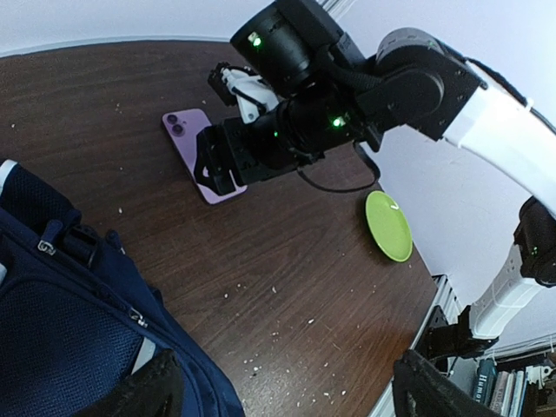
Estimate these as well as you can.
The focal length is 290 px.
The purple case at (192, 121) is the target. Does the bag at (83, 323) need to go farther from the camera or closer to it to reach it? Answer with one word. Farther.
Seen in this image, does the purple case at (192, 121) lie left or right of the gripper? Left.
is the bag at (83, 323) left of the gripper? Yes.
